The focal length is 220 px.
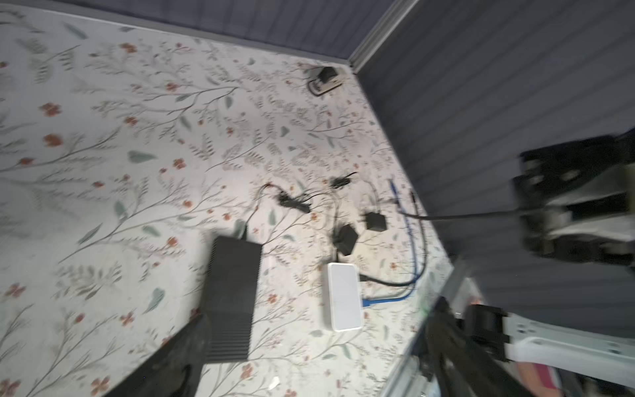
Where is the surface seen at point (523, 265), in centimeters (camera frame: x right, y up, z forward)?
(58.5, -17.8, 63.3)

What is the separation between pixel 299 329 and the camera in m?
0.352

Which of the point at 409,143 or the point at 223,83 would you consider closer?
the point at 223,83

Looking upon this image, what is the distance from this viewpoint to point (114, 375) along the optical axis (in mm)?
226

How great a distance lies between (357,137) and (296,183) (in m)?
0.280

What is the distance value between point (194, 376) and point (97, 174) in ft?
1.005

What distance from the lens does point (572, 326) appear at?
0.593 metres

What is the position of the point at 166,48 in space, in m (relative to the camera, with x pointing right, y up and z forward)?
(-0.263, 0.243, 0.386)

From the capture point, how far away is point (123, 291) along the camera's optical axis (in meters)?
0.251

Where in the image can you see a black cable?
[381,281]

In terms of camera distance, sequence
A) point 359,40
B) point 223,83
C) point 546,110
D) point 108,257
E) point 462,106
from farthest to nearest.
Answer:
1. point 359,40
2. point 462,106
3. point 546,110
4. point 223,83
5. point 108,257

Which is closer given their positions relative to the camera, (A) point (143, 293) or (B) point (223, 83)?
(A) point (143, 293)

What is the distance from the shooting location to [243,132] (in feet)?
1.375

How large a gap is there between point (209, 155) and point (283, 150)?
5.76 inches

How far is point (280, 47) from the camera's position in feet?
1.925

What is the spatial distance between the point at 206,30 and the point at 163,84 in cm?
20.0

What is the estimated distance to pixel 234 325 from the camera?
0.922 ft

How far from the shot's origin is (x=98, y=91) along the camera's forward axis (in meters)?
0.304

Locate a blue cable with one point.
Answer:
[370,302]
